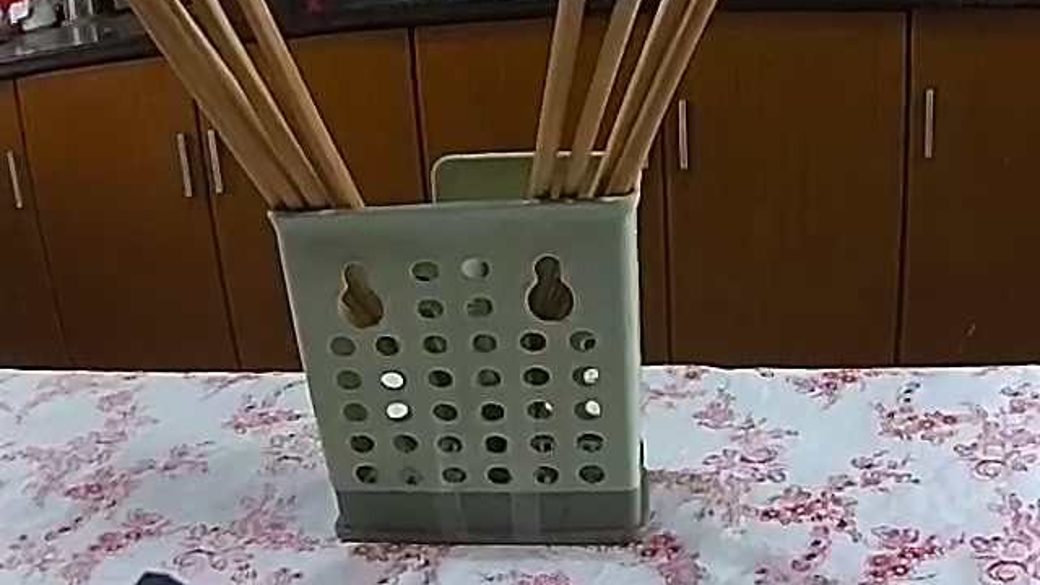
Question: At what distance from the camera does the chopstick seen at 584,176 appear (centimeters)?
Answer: 33.0 centimeters

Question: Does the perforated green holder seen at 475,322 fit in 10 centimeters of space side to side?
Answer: no

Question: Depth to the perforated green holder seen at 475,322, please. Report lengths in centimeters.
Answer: 35.2 centimeters

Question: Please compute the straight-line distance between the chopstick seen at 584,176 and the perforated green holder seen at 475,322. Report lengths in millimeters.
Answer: 66 millimeters

